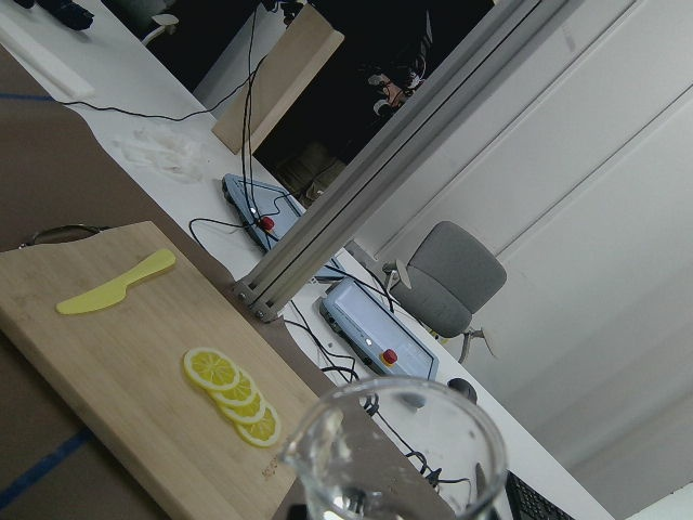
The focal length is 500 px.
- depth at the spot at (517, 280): 2.48 m
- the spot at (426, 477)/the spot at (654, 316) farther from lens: the spot at (654, 316)
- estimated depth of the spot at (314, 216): 0.60 m
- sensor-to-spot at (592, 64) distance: 2.15 m
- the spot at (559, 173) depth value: 2.30 m
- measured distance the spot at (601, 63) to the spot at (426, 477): 2.42 m
